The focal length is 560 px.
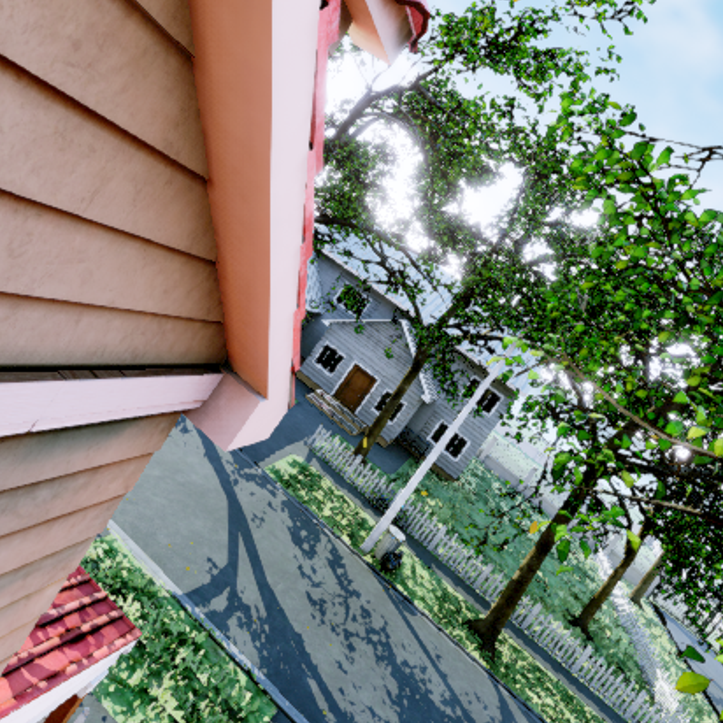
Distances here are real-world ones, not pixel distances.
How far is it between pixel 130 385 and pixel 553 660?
2197 cm

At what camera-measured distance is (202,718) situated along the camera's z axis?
9617mm

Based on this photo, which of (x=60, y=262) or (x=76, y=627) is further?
(x=76, y=627)

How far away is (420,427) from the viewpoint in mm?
31548

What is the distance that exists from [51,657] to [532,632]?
2023 cm

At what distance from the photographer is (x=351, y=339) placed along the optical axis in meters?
29.4

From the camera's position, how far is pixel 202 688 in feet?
33.2

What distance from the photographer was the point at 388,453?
94.6 ft

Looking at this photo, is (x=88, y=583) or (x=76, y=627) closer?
(x=76, y=627)

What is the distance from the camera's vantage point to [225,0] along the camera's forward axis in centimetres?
116

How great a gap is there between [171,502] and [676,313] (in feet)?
41.0

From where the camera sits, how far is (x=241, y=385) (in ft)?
8.94

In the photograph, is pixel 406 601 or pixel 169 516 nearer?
pixel 169 516

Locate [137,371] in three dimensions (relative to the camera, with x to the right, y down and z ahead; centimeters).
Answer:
(-84, 2, 212)

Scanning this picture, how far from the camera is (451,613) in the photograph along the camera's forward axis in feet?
60.9

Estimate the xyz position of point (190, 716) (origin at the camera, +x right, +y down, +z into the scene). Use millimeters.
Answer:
(-2672, 5441, 9503)

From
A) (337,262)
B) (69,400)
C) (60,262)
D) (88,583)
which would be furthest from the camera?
(337,262)

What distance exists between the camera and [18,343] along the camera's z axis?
5.07 feet

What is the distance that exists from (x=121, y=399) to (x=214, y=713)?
9565mm

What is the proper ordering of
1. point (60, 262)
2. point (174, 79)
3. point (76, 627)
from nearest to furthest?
point (174, 79) → point (60, 262) → point (76, 627)

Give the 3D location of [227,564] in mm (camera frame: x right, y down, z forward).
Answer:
(-3065, 4500, 13449)

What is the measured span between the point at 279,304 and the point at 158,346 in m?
0.49

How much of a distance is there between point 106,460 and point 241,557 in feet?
40.8
